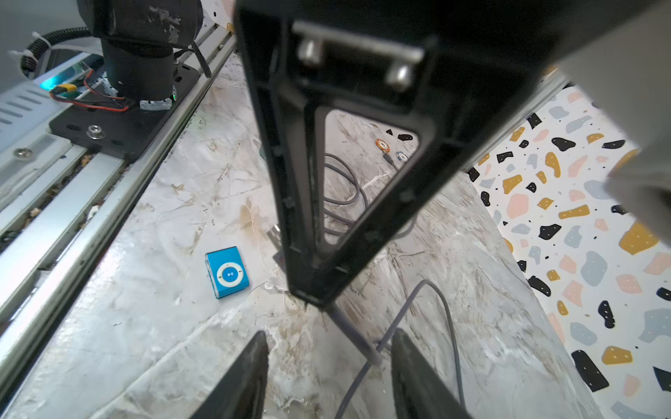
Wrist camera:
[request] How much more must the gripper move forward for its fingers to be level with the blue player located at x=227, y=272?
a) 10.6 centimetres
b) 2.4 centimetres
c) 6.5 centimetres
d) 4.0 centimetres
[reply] a) 10.6 centimetres
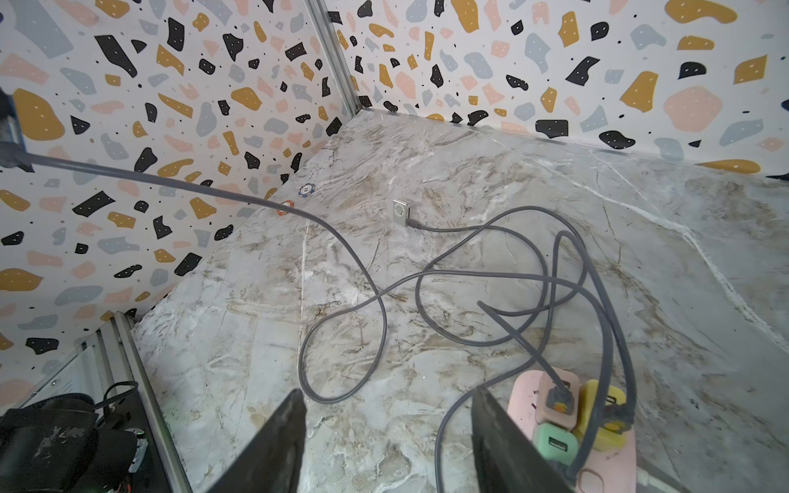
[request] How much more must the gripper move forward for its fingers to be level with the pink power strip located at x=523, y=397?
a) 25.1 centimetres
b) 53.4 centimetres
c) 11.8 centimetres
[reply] c) 11.8 centimetres
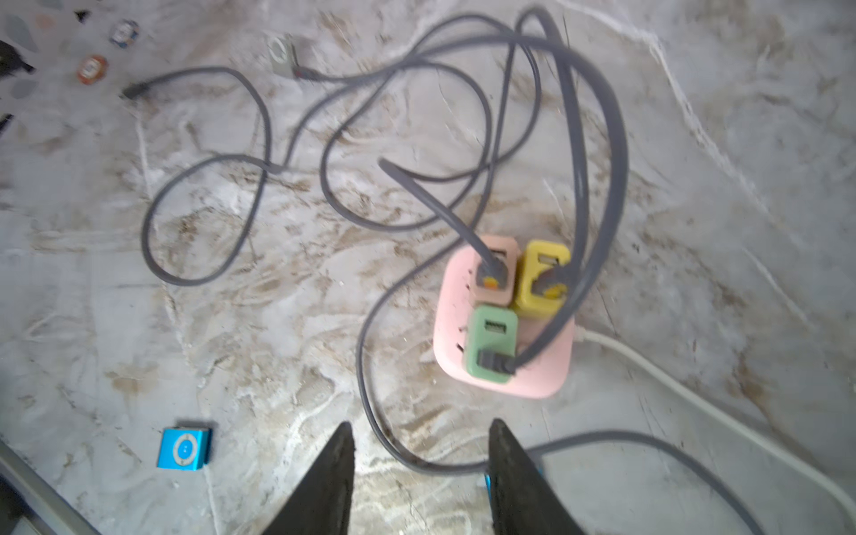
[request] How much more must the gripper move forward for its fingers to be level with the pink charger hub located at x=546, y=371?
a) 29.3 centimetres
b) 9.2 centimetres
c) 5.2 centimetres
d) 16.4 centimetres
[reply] b) 9.2 centimetres
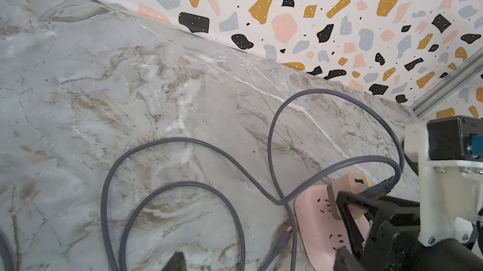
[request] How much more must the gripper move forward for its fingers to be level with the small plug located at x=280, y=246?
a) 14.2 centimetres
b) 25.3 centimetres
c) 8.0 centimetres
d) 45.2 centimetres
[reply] a) 14.2 centimetres
